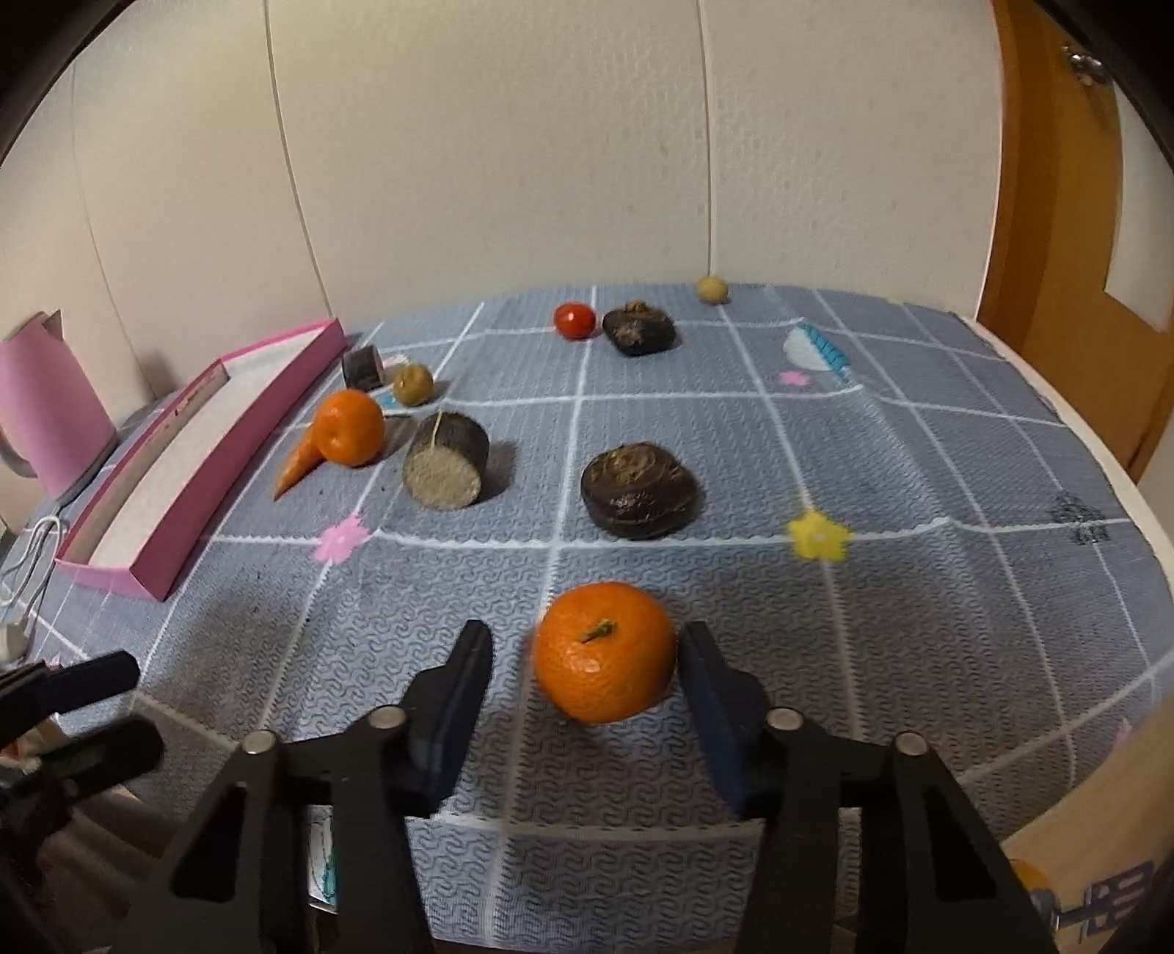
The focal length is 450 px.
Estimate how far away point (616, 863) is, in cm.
9.3
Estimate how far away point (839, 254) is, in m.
0.339
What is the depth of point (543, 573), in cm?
16.4
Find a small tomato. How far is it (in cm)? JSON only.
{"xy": [574, 320], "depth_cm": 28.7}
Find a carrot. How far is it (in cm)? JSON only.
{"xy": [298, 470], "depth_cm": 21.9}
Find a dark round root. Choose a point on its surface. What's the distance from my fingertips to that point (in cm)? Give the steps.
Where the fingertips would meet: at (587, 635), depth ~ 12.9 cm
Dark round root: at (639, 490), depth ~ 15.7 cm
Forward = object depth - fingertip depth = 15.7 - 12.9 = 2.8 cm
Right of the fingertips ~ 1.8 cm
Down from the fingertips ~ -4.4 cm
Total distance = sqrt(forward**2 + right**2 + down**2) = sqrt(2.8**2 + 1.8**2 + (-4.4)**2) = 5.5 cm
